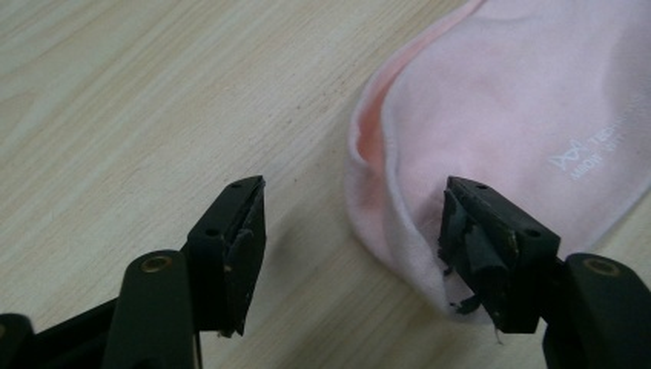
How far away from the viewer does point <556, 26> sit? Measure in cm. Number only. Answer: 12.9
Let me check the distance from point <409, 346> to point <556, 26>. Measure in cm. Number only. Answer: 13.2
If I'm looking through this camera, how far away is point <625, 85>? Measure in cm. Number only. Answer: 12.3
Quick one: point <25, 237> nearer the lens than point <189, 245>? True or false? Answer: False.
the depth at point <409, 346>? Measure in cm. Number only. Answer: 10.5
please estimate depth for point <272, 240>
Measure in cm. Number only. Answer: 11.6
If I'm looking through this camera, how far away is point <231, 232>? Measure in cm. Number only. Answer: 7.1
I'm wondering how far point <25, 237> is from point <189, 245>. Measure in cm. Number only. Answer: 9.8
